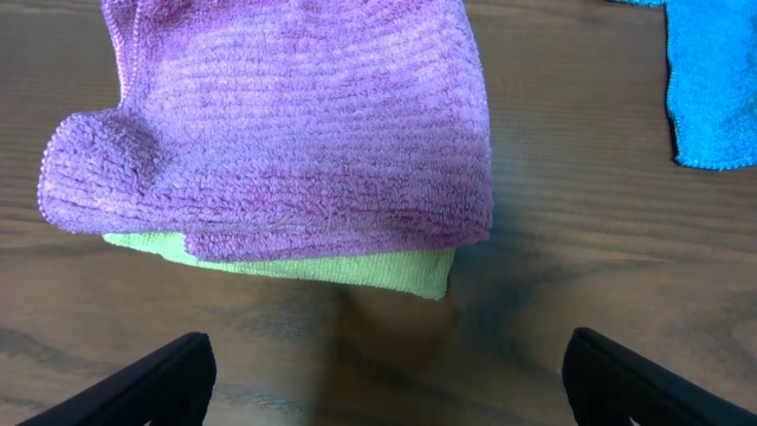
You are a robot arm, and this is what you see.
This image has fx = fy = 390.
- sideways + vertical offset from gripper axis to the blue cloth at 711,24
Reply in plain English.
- To line the gripper up with the blue cloth at 711,24 in its own frame, it should move 23.4 cm to the right and 7.4 cm up.
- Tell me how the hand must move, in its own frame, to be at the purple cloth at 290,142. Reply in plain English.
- Go 3.5 cm to the left, 3.1 cm up and 7.7 cm forward.
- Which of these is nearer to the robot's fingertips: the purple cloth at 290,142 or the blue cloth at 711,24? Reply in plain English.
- Closer one's the purple cloth.
